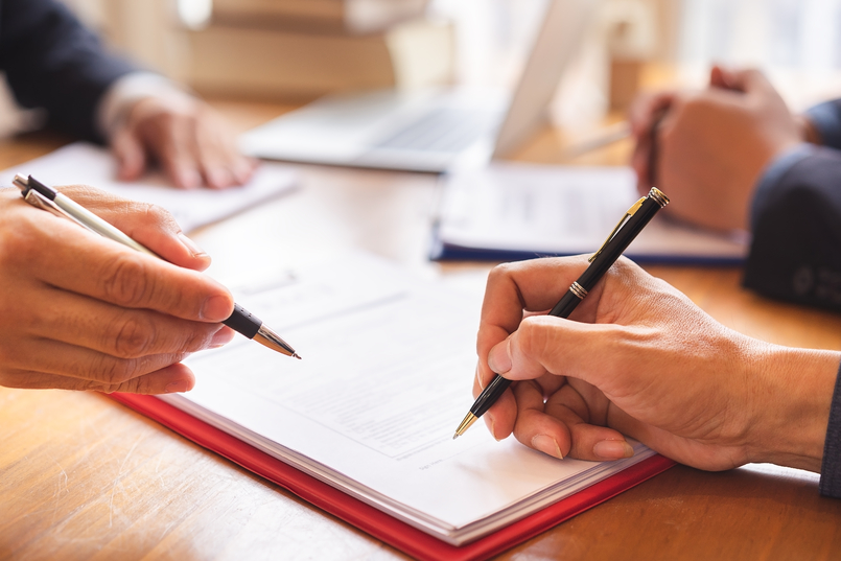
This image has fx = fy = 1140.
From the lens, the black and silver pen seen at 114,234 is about 46.1 centimeters away.
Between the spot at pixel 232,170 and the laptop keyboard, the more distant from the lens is the laptop keyboard.
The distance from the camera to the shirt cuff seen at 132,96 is 94.4 centimeters.
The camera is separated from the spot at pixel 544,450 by 47.2 centimeters.
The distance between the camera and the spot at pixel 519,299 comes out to 50.5 centimeters.
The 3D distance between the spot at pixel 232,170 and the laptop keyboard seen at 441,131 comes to 23.7 centimeters.
